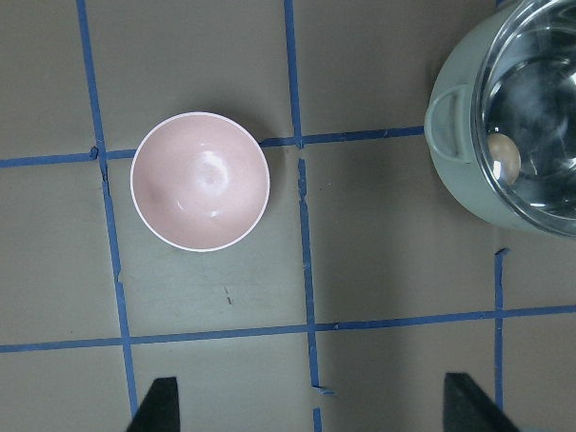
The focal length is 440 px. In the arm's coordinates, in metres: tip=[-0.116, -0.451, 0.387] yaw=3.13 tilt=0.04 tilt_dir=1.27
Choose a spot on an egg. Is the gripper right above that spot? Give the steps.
Egg: pixel (505, 154)
Spot straight below the gripper: (287, 230)
Gap right in the image ≈ 0.222 m
Gap up in the image ≈ 0.089 m
Image right, in the arm's axes = (cos(yaw), sin(yaw)) = (cos(3.13), sin(3.13)) = (-1.000, 0.012)
Image up, in the arm's axes = (-sin(yaw), cos(yaw)) = (-0.012, -1.000)
Move = gap right · image right + gap up · image up = 0.222 · (-1.000, 0.012) + 0.089 · (-0.012, -1.000) = (-0.223, -0.086) m
Target = tip + move = (-0.116, -0.451) + (-0.223, -0.086) = (-0.339, -0.537) m
Length of the move = √((-0.223)² + (-0.086)²) = 0.239 m
Lined up (within 0.02 m)? 0.239 ≥ 0.02, so no
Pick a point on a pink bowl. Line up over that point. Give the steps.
Pink bowl: pixel (200, 173)
Spot straight below the gripper: (287, 230)
Gap right in the image ≈ -0.105 m
Gap up in the image ≈ 0.072 m
Image right, in the arm's axes = (cos(yaw), sin(yaw)) = (cos(3.13), sin(3.13)) = (-1.000, 0.012)
Image up, in the arm's axes = (-sin(yaw), cos(yaw)) = (-0.012, -1.000)
Move = gap right · image right + gap up · image up = -0.105 · (-1.000, 0.012) + 0.072 · (-0.012, -1.000) = (0.104, -0.073) m
Target = tip + move = (-0.116, -0.451) + (0.104, -0.073) = (-0.012, -0.524) m
Length of the move = √(0.104² + (-0.073)²) = 0.127 m
Lined up to begin with (within 0.02 m)? 0.127 ≥ 0.02, so no
